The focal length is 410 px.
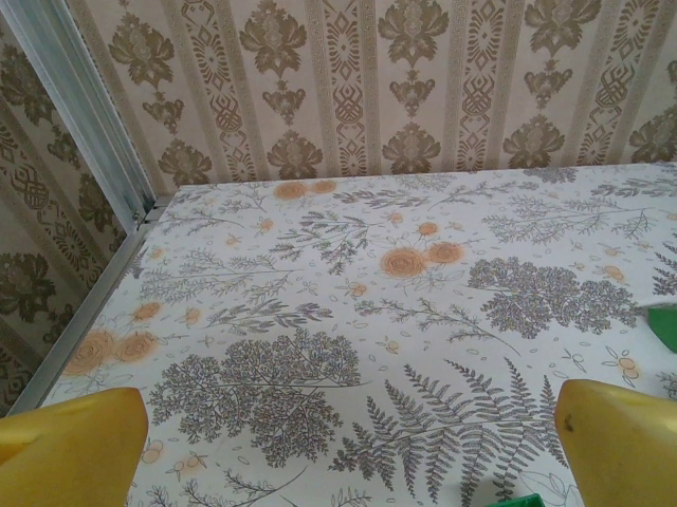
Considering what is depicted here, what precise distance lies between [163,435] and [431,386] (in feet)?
0.62

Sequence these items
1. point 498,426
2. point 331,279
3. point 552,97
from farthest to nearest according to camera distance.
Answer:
point 552,97 > point 331,279 > point 498,426

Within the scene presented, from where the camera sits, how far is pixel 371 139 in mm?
487

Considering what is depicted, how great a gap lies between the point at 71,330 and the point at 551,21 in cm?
56.1

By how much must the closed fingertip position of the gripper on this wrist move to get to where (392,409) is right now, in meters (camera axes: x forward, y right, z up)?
(0.185, 0.033, -0.071)

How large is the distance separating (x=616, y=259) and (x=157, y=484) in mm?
400

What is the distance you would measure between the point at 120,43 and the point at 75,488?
18.86 inches

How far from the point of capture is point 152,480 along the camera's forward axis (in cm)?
25.9

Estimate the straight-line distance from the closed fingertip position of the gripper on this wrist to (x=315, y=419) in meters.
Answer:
0.20

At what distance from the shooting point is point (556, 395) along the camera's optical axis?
0.28 meters

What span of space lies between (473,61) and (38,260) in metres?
0.48

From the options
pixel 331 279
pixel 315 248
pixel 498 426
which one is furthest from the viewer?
pixel 315 248

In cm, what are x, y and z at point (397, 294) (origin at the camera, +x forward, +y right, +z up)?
(35.6, 4.8, -3.5)

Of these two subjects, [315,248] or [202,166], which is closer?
[315,248]

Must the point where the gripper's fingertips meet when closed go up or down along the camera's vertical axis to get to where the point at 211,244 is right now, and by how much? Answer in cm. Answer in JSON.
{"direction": "up", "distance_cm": 4.5}

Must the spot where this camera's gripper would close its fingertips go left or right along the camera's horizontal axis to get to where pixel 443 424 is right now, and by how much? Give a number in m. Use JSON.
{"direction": "right", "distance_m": 0.065}

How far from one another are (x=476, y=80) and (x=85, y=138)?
431 mm

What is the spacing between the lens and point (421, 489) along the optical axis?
0.789 ft

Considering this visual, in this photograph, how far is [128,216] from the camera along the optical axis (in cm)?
52.3

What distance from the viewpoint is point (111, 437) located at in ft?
0.27

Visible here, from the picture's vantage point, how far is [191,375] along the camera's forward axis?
315 mm

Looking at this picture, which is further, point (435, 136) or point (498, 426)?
point (435, 136)

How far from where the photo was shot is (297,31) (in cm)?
41.1

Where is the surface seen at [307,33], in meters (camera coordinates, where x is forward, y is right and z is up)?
(0.412, -0.035, 0.223)

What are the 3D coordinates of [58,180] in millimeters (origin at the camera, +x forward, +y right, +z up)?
(430, -299, 78)

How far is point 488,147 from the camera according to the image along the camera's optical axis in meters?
0.48

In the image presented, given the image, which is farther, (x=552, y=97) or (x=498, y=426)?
(x=552, y=97)
